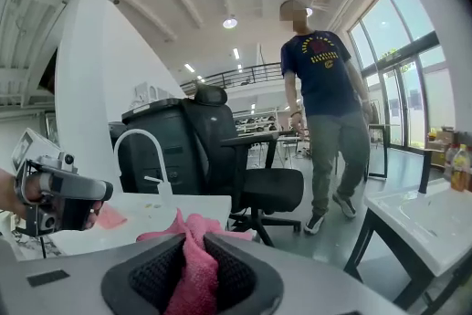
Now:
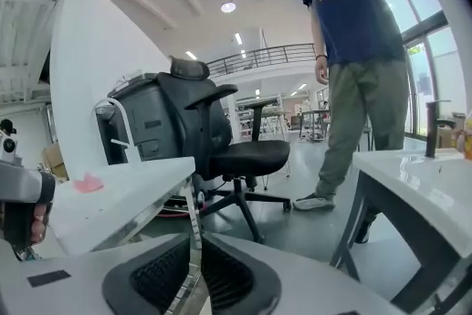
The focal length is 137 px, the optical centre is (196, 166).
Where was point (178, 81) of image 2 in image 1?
[200, 108]
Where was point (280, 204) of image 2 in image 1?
[291, 227]
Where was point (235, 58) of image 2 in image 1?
[233, 74]
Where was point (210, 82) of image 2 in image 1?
[226, 108]
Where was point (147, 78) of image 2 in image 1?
[169, 104]
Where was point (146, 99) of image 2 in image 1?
[167, 124]
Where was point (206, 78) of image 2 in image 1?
[223, 105]
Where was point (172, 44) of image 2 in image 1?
[172, 56]
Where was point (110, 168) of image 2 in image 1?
[129, 197]
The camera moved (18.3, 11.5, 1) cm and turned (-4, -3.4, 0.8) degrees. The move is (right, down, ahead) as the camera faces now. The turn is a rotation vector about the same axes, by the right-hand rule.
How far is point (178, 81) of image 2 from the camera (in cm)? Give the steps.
Match in image 1: (200, 108)
Lens distortion: too large to triangulate
Depth by eye ~ 78.5 cm
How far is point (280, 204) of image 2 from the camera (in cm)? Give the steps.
Match in image 1: (291, 227)
Lens distortion: too large to triangulate
Depth by eye ~ 85.4 cm
